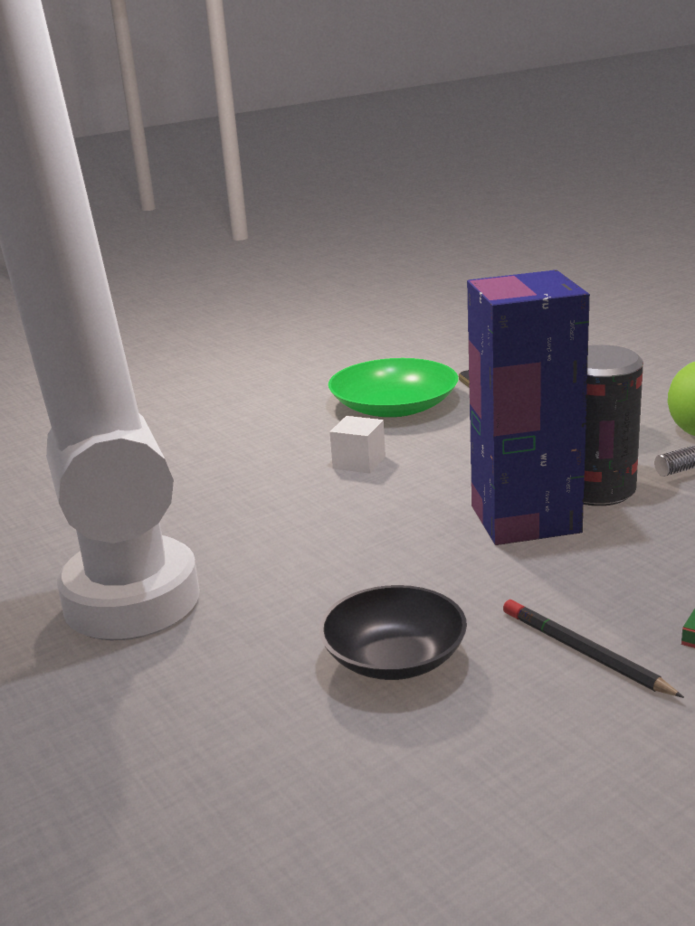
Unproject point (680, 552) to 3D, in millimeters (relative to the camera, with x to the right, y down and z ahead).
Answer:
(255, 68, 811)

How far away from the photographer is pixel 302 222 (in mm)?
1938

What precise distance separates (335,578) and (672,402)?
0.380 meters

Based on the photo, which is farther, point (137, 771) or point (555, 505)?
point (555, 505)

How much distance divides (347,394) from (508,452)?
346 mm

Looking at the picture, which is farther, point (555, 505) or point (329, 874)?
point (555, 505)

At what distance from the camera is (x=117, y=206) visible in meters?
2.197

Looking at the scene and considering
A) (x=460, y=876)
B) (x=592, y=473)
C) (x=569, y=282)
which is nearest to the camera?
(x=460, y=876)

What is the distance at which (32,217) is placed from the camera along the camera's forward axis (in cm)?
63.8

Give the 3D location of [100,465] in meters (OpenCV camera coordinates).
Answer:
(-0.163, 0.002, 0.700)

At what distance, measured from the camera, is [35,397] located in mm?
1211

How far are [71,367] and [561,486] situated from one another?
1.253 ft

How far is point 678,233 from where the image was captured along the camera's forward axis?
1682 millimetres

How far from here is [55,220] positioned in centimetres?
64.3

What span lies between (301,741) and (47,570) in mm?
310

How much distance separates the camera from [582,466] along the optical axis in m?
0.821

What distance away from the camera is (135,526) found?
726mm
